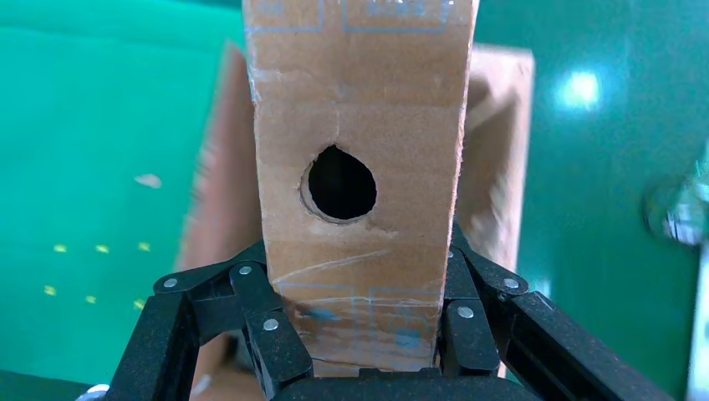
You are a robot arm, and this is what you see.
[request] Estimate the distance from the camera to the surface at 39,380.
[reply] 53.6 centimeters
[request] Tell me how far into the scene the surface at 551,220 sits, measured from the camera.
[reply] 53.7 centimeters
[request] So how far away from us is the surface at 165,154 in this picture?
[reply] 52.3 centimeters
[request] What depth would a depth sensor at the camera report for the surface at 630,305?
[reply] 54.6 centimeters
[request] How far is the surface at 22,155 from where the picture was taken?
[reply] 51.9 centimeters
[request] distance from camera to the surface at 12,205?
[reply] 52.2 centimeters
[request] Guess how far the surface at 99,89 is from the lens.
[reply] 51.7 centimeters
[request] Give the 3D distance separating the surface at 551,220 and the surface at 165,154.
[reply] 57.3 centimeters
